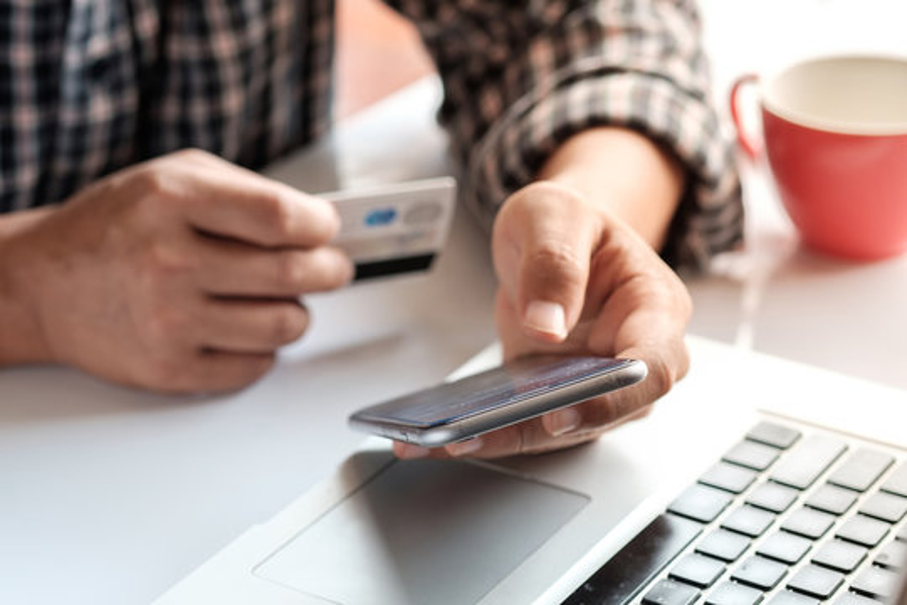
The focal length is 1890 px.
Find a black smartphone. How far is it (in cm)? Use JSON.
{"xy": [494, 399], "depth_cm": 77.0}
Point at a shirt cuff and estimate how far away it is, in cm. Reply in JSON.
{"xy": [627, 110], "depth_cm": 107.3}
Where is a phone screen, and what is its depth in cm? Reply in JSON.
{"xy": [491, 389], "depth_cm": 81.6}
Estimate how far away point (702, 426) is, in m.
0.882
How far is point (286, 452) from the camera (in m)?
0.924
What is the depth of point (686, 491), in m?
0.830
